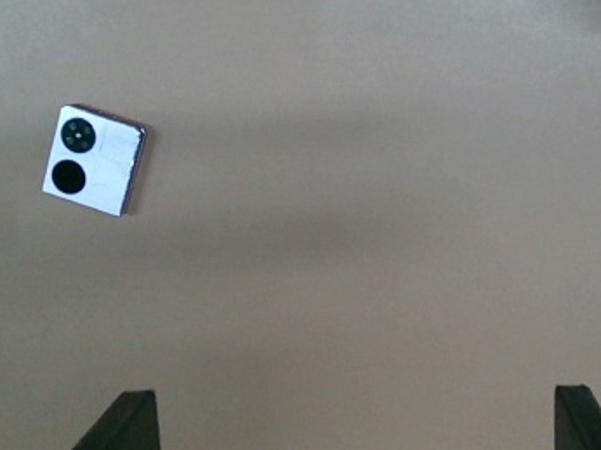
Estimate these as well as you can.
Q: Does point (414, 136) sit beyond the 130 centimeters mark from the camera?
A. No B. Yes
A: A.
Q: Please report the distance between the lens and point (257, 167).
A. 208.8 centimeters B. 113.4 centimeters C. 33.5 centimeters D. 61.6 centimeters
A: D.
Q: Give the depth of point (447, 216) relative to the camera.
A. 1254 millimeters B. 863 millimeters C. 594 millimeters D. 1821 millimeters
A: C.
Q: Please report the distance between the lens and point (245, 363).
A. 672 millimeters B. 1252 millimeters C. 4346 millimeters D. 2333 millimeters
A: A.
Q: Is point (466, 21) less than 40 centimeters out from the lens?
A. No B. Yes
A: A.
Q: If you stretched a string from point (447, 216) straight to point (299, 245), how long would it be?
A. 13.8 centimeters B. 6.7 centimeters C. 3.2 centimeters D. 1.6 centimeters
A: A.
